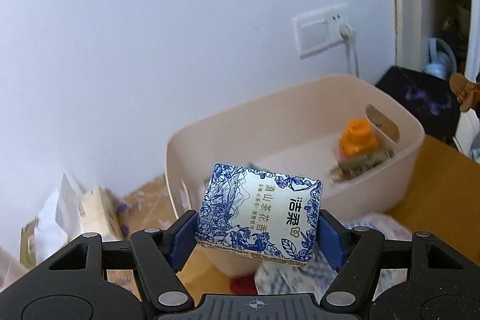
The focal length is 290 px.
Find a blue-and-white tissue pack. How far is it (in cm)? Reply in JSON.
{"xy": [258, 213], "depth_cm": 13.2}
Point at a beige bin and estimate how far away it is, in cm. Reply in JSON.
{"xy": [406, 157], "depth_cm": 26.5}
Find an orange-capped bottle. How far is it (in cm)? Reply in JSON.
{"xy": [357, 136], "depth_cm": 34.9}
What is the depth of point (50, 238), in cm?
30.2
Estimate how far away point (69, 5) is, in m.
0.27
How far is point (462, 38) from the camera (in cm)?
76.9
